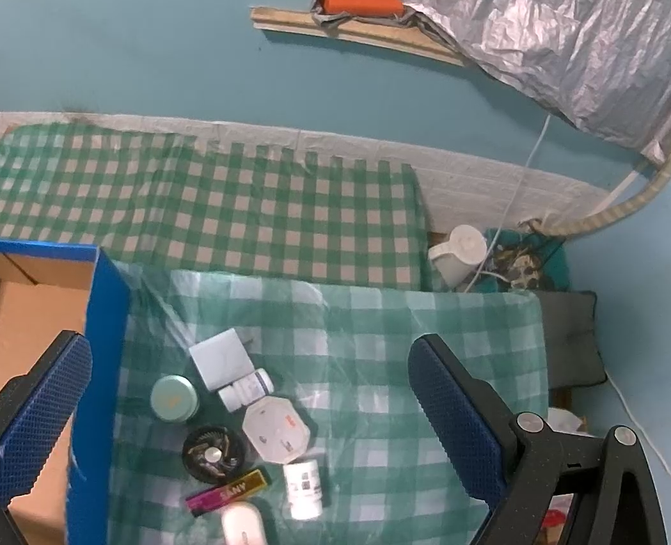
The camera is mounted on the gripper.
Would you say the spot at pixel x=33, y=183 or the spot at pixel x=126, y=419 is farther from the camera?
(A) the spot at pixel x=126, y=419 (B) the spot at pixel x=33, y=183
(B) the spot at pixel x=33, y=183
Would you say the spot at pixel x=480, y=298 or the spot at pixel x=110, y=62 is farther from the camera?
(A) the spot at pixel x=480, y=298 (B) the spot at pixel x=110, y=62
(B) the spot at pixel x=110, y=62
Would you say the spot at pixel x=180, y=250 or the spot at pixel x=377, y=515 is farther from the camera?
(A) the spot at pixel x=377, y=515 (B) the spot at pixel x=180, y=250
(B) the spot at pixel x=180, y=250
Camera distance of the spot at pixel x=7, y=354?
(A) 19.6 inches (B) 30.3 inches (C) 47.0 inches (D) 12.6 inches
(D) 12.6 inches
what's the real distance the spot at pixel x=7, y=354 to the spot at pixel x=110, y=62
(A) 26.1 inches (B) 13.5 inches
(A) 26.1 inches
